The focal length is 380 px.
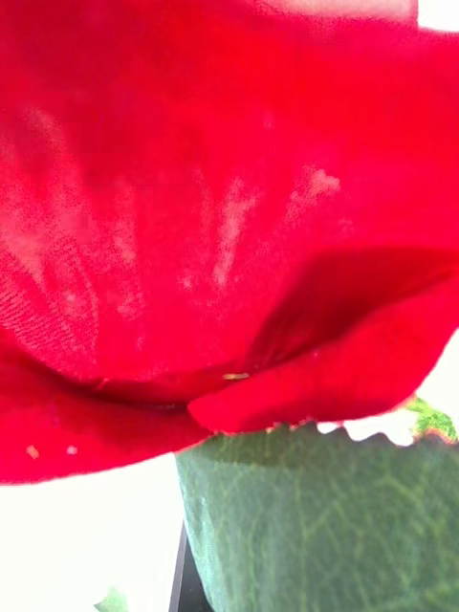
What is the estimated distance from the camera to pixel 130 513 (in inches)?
10.52
